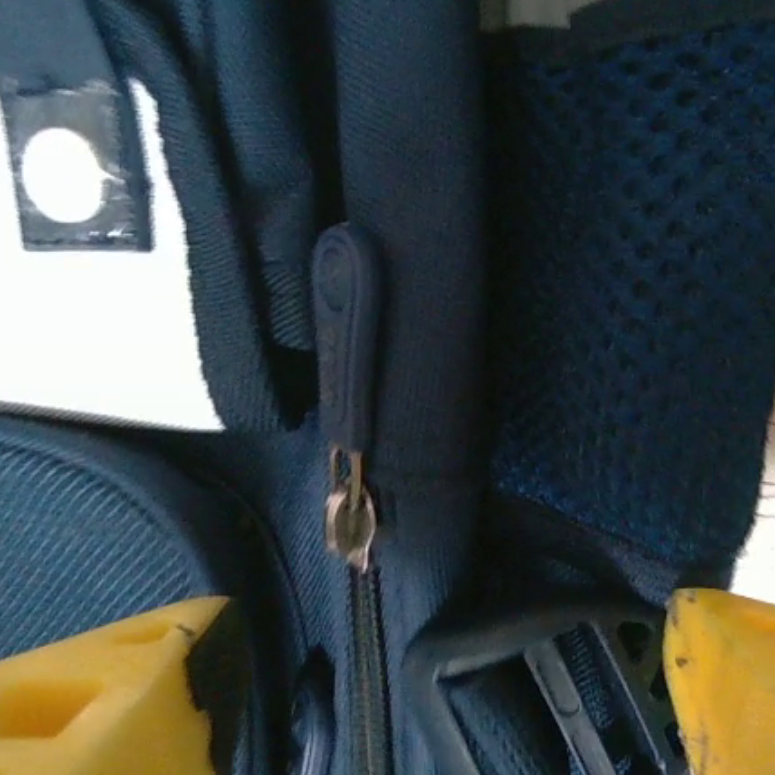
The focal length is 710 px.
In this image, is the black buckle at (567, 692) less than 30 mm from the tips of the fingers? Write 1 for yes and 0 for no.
1
